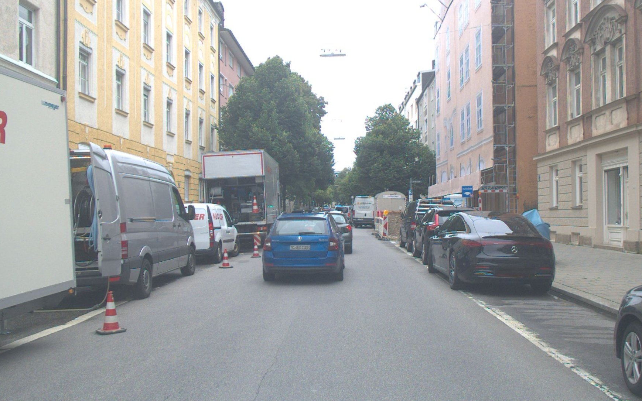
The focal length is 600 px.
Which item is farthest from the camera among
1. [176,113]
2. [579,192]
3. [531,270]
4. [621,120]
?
[176,113]

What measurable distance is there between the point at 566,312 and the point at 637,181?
445 inches

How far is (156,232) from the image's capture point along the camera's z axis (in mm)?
11709

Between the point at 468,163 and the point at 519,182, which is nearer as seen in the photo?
the point at 519,182

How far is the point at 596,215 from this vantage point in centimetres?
2160

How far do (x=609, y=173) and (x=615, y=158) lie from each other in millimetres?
939

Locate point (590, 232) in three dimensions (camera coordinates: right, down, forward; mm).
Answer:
(10026, 1129, 21952)

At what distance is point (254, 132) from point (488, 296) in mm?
31787

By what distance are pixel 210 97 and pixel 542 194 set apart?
26420 millimetres

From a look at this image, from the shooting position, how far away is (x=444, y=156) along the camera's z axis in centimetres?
4654

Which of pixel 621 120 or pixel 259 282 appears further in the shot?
pixel 621 120

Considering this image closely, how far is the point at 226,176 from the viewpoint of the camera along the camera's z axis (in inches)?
957

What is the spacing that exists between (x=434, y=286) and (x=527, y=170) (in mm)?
21187

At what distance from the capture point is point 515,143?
103 feet

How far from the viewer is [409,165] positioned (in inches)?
2273

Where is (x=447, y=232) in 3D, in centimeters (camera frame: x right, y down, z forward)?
(286, 70, 1339)

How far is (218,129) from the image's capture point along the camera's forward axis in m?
43.7

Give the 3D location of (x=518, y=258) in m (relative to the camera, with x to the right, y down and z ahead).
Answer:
(3.62, 1.01, 10.84)

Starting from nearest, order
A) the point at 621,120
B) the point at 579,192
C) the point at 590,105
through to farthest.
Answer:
the point at 621,120
the point at 590,105
the point at 579,192

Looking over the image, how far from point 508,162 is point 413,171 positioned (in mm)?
27188

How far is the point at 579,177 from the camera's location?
23777 mm

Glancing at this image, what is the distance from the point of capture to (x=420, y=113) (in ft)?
240

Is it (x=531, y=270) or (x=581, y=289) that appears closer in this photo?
(x=531, y=270)
